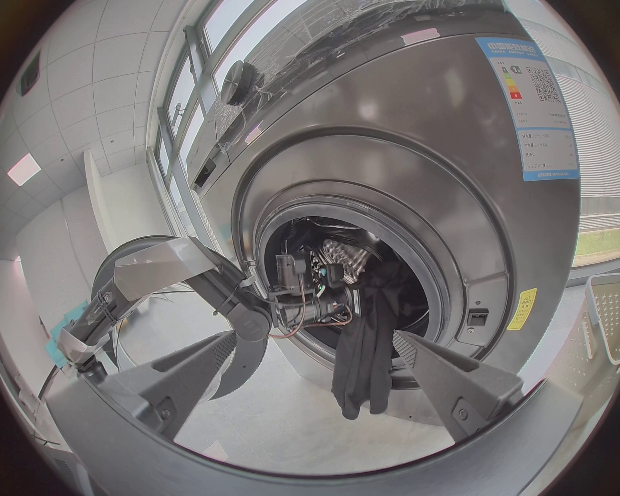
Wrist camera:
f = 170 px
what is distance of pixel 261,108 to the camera ~0.148 m.
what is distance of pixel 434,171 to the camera ~0.102 m.
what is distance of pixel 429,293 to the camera ~0.147 m.
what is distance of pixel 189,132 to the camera ~1.503 m.
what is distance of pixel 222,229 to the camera ~0.346 m.
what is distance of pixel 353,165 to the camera ~0.138 m.
